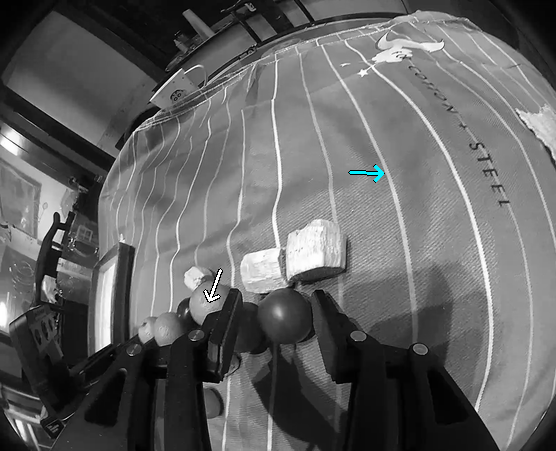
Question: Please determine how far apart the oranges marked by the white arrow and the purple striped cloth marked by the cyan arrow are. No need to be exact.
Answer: Approx. 15 centimeters.

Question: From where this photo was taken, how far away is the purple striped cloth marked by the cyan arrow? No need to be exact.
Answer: Approx. 13 centimeters.

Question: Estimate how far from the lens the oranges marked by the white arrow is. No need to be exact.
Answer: Approx. 14 centimeters.

